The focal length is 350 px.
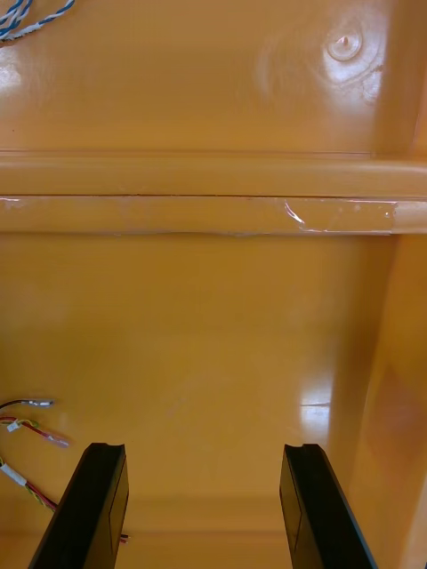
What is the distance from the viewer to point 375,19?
18.0cm

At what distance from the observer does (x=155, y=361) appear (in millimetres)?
243

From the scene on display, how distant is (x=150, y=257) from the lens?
0.720 ft

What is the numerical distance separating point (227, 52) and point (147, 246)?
0.115 metres

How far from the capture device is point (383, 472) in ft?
0.784

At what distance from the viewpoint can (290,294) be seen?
9.03 inches

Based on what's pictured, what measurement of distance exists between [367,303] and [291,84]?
0.143 metres

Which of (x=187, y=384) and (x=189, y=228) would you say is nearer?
(x=189, y=228)

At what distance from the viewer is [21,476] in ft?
0.903

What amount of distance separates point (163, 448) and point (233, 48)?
269mm

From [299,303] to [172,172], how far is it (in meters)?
0.130

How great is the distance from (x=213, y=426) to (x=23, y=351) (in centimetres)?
14.5

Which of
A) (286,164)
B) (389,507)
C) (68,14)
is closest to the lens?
(286,164)

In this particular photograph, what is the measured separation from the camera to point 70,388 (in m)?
0.250

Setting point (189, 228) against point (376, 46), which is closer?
point (189, 228)

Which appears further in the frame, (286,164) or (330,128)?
(330,128)

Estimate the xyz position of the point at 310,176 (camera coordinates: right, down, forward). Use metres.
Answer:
(0.043, -0.045, 0.145)

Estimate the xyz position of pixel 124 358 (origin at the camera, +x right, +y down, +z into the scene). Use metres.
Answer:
(-0.056, 0.051, 0.242)

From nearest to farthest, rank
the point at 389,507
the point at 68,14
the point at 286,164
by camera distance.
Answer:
the point at 286,164
the point at 68,14
the point at 389,507

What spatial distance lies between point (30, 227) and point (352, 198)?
0.452 feet

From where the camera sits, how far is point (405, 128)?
0.650 ft

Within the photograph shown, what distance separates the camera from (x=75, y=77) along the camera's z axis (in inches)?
7.35

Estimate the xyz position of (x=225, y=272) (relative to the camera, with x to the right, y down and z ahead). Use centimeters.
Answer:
(1.2, -0.7, 22.3)
